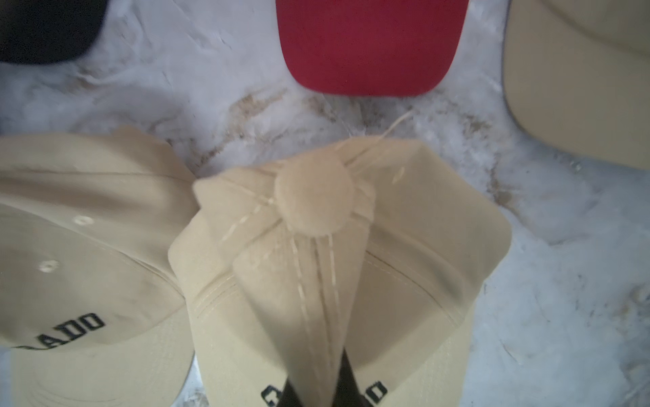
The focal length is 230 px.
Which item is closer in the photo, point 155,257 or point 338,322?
point 338,322

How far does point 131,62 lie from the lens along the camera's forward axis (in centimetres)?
21.6

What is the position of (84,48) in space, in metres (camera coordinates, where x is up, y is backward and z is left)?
(0.134, -0.211, 0.220)

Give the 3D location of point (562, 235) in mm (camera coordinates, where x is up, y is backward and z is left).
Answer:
(-25, -188, -201)

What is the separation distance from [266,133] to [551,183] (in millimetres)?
246

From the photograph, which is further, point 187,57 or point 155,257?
point 187,57

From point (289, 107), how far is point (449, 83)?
14.0cm

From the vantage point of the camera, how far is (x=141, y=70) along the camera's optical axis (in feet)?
0.70

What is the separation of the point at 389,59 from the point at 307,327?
0.19 metres

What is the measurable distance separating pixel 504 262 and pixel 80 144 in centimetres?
30.9

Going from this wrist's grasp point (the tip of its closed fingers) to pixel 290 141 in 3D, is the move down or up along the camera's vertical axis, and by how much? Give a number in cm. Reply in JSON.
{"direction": "up", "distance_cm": 10.2}

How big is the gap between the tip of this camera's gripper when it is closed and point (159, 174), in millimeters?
134

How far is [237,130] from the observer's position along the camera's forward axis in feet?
0.68

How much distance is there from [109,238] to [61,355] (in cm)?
17.8

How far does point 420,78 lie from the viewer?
183 millimetres

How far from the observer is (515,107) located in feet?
0.62

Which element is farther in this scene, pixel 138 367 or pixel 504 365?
pixel 138 367

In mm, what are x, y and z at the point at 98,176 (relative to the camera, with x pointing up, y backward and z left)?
(14, -133, 130)

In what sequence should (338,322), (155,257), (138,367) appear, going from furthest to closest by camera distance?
(138,367)
(155,257)
(338,322)

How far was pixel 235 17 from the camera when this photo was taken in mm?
210

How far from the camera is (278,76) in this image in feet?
0.68

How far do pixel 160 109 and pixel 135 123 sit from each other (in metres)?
0.03

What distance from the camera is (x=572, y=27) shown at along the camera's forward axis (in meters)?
0.18

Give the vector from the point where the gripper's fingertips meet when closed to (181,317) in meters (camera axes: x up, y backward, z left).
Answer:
(-0.048, -0.113, 0.127)

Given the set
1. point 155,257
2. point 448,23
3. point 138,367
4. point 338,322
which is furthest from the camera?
point 138,367

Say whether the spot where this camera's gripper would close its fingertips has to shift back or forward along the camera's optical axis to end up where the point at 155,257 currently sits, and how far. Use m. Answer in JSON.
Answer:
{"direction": "forward", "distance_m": 0.065}

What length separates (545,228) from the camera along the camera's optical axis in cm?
18.8
